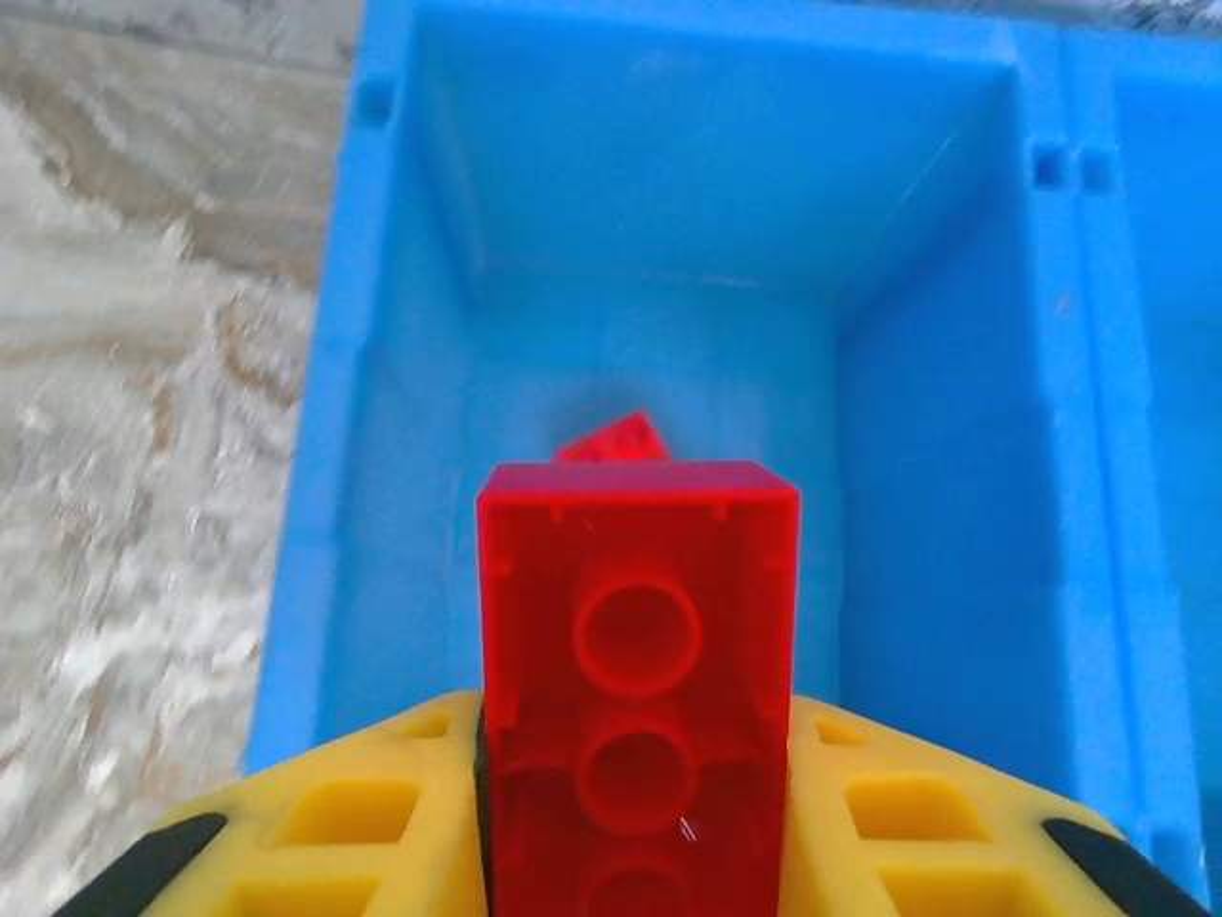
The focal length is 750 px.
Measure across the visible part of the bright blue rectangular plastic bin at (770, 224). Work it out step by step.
Actual span ≈ 15.0 cm
Edge pixels: (311, 364), (1102, 439)
Span in pixels = √((1102 - 311)² + (439 - 364)²) = 795 px
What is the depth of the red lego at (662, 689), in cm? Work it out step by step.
Actual span ≈ 2.9 cm
Edge pixels: (485, 689), (789, 689)
Span in pixels = 789 - 485 = 304 px
Depth = focal length × actual span / span in pixels = 750 × 2.9 / 304 = 7.2 cm
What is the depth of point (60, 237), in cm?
25.6
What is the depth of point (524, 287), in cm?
25.4
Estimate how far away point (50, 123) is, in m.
0.266
